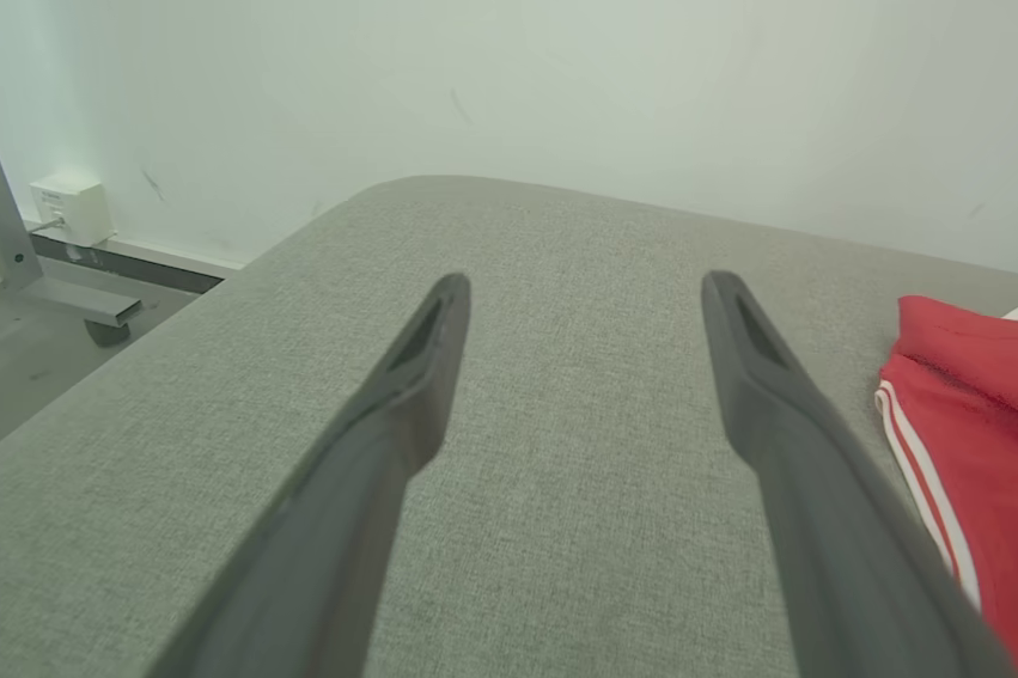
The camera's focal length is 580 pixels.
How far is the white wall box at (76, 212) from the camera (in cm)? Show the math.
Real size ≈ 11.6 cm
Edges: (61, 171), (89, 247)
Size in pixels = sqrt((89 - 61)^2 + (247 - 171)^2) = 81 px
Distance = focal length * real size / size in pixels = 580 * 11.6 / 81 = 83.1 cm
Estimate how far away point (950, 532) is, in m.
0.226
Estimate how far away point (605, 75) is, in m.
0.625
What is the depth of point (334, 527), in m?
0.063
